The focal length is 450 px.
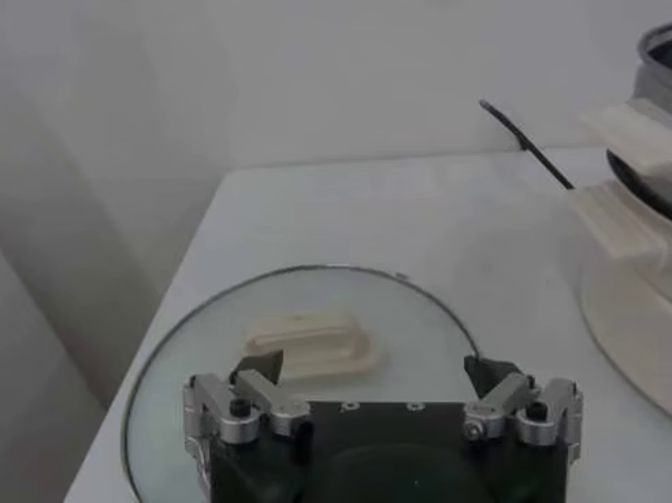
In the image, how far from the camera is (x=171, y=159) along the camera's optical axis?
671mm

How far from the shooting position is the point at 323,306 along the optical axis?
0.423 meters

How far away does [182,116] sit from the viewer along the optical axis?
635 millimetres

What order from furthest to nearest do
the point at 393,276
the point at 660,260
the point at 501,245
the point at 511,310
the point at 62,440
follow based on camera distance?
the point at 62,440 > the point at 501,245 > the point at 393,276 > the point at 511,310 > the point at 660,260

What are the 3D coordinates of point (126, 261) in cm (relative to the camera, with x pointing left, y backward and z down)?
(35.8, -78.1, 1.8)

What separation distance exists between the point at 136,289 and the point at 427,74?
608 mm

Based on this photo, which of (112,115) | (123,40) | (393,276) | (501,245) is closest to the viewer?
(393,276)

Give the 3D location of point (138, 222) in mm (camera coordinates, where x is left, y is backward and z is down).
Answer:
(317, -734, -47)

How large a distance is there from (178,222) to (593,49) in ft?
2.135

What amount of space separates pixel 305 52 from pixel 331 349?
420mm

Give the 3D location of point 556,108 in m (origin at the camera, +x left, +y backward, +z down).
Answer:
(-0.314, -0.629, -0.204)

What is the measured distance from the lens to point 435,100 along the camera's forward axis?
2.043 feet

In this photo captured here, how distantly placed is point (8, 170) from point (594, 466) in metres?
0.810

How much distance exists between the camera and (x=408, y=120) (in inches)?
25.18

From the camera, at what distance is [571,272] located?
445 millimetres

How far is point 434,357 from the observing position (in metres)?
0.371

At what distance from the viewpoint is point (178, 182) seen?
27.29 inches

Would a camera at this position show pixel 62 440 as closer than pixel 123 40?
No

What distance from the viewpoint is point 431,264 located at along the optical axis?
0.472m

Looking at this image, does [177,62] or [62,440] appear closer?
[177,62]

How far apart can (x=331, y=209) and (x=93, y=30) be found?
373 millimetres

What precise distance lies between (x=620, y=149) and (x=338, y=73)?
0.428m
